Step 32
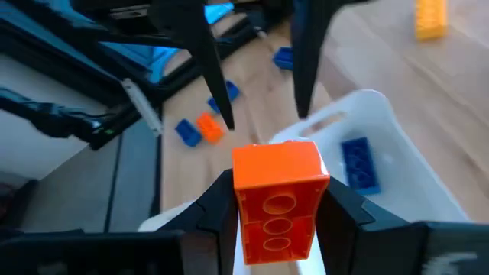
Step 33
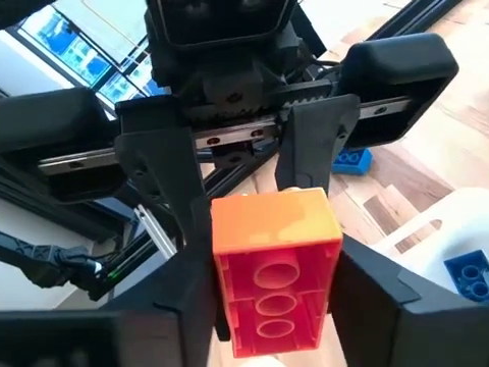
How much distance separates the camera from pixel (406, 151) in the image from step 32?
about 10.6in
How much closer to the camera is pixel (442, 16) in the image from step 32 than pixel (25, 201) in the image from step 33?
80.0in
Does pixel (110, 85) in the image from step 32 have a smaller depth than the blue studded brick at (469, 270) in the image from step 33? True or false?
false
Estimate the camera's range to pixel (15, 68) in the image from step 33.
about 94.2in
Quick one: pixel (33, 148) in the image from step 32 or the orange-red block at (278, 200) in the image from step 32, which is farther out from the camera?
pixel (33, 148) in the image from step 32
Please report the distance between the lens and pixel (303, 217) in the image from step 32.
about 3.7in
